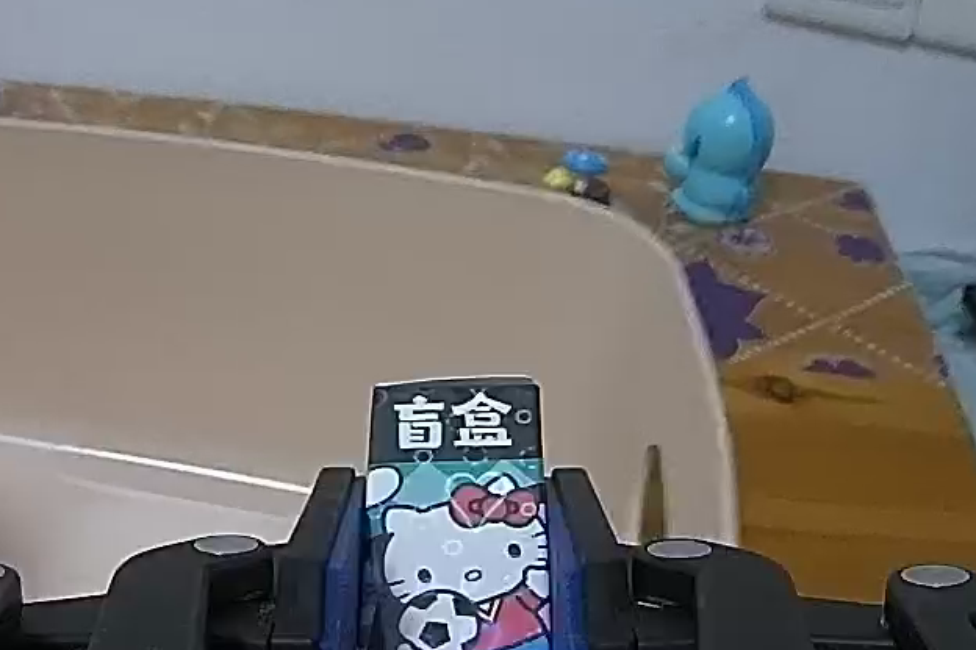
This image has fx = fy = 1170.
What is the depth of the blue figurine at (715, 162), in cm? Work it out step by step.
Physical span ≈ 7.6 cm
Edge pixels: (697, 223), (742, 78)
Span in the image = √((742 − 697)² + (223 − 78)²) = 152 px
Depth = focal length × physical span / span in the image = 1170 × 7.6 / 152 = 58.5 cm
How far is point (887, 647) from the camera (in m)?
0.085
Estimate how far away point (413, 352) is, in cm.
34.6
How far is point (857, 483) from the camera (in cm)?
40.7
